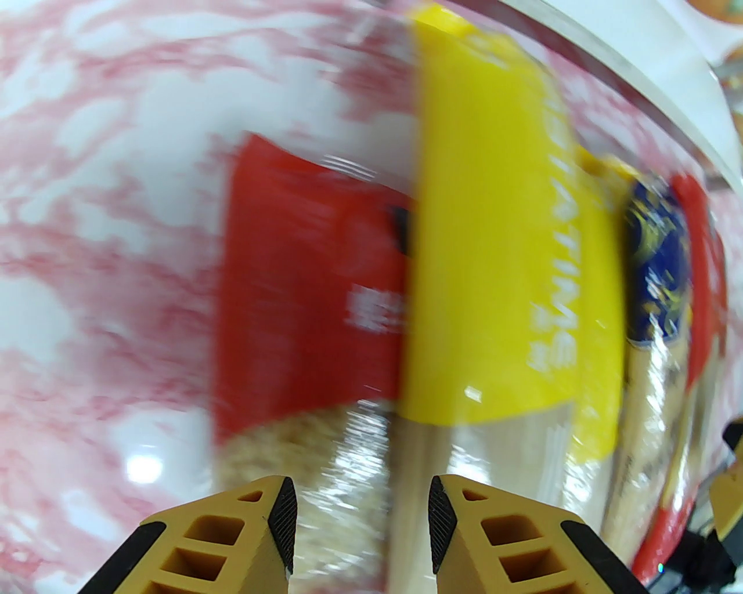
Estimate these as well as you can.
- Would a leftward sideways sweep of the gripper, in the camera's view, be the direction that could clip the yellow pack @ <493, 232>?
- No
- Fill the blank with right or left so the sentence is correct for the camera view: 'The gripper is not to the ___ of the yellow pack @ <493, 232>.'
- Right
